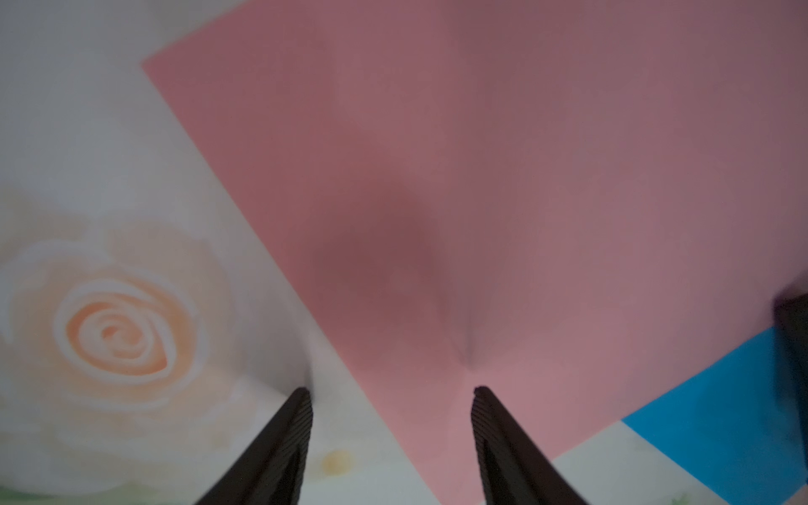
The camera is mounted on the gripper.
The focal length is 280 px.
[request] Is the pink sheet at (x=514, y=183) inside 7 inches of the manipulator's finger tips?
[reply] yes
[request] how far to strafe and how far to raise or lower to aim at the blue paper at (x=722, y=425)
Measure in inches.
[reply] right: 6.4 inches, down: 2.0 inches
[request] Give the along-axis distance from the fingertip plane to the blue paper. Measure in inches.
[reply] 1.0 inches
